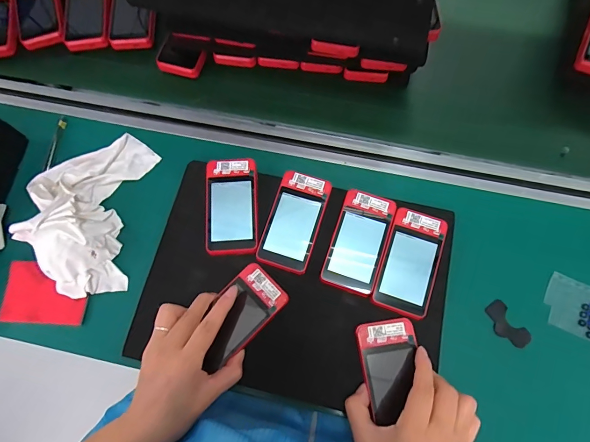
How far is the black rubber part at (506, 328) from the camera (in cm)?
40.7
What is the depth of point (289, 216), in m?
0.417
